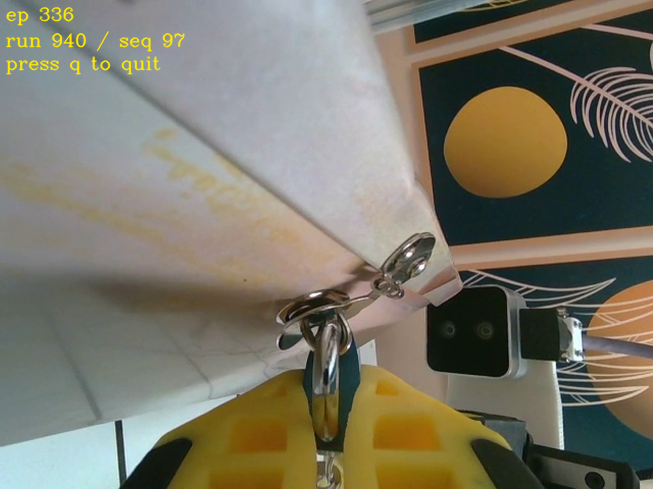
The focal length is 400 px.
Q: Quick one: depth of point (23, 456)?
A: ~15.0 centimetres.
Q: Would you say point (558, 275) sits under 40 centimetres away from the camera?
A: No.
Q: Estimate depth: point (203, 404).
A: ~24.6 centimetres.
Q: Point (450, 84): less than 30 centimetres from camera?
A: No.
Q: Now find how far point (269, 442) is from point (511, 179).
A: ~65.6 centimetres.
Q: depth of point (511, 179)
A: ~63.3 centimetres.
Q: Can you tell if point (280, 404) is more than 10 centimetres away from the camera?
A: No.
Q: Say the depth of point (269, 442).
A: ~6.8 centimetres.
